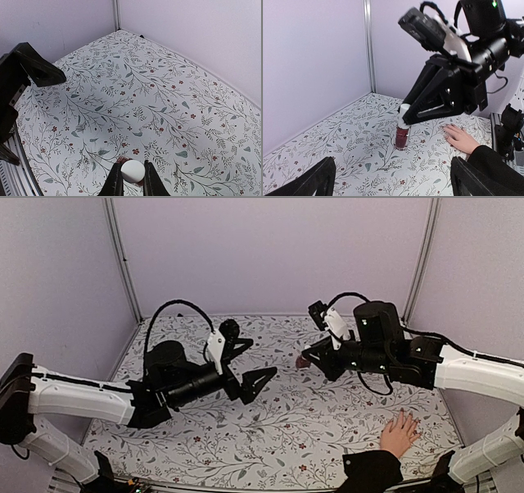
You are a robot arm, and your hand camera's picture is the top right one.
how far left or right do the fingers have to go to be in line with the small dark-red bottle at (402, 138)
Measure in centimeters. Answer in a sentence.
The left-right offset of the small dark-red bottle at (402, 138) with respect to the end effector is 1.3 cm right.

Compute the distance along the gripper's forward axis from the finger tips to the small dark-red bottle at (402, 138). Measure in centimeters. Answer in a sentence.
The remaining forward travel before the fingers are even with the small dark-red bottle at (402, 138) is 7.6 cm.

